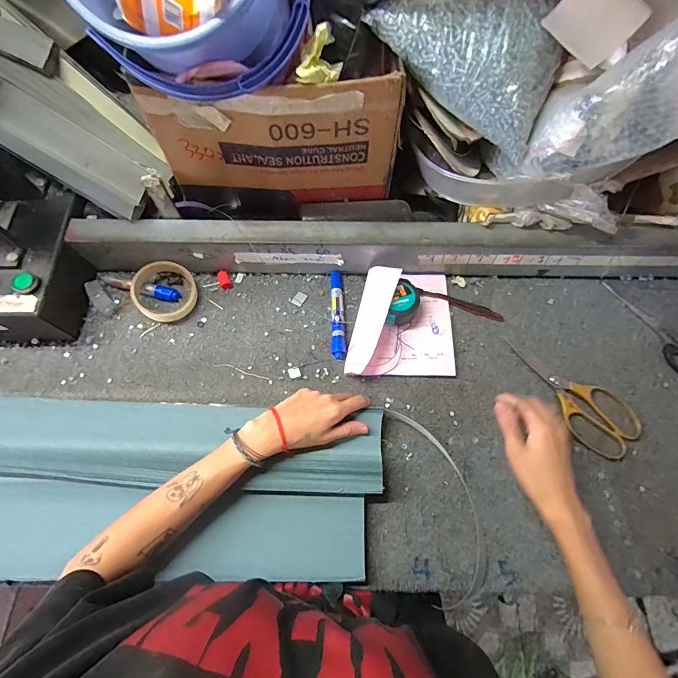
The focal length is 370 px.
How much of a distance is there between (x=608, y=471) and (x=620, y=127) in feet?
1.308

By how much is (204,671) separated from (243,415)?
271 millimetres

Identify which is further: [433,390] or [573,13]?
[433,390]

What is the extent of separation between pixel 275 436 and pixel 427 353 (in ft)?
0.794

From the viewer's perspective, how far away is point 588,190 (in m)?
0.444

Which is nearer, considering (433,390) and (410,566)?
(410,566)

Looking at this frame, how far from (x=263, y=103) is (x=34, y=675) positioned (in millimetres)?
505

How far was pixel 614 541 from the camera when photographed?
0.434 meters

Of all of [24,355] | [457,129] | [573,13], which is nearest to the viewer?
[573,13]

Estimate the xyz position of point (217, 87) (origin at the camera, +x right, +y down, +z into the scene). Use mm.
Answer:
(-122, -254, 372)

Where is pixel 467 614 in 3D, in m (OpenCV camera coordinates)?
(0.400, 0.859, 1.146)

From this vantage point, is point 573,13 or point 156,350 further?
point 156,350

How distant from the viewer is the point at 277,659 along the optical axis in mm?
228

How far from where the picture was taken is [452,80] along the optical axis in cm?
40.0

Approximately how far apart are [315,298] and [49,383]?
385 millimetres

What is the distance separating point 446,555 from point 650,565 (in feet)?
0.766

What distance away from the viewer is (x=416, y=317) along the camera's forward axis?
0.544 meters

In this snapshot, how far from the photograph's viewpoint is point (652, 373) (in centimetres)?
51.3

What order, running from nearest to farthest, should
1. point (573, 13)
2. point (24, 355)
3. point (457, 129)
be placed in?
point (573, 13) → point (457, 129) → point (24, 355)

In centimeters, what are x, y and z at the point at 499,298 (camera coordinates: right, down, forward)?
(24.4, -6.1, 55.7)

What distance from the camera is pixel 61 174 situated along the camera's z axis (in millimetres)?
489

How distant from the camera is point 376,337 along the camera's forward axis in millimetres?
493

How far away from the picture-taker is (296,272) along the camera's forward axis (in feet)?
1.870
